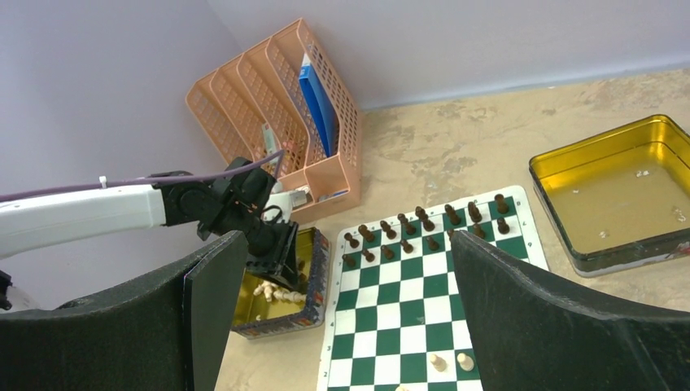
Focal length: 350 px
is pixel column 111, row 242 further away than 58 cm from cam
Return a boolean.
True
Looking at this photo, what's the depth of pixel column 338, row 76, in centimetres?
82.6 cm.
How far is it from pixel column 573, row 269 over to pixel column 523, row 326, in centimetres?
41.8 cm.
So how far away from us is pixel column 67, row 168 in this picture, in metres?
0.674 m.
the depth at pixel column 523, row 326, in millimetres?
87 mm.
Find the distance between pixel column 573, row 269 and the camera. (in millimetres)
433 mm.
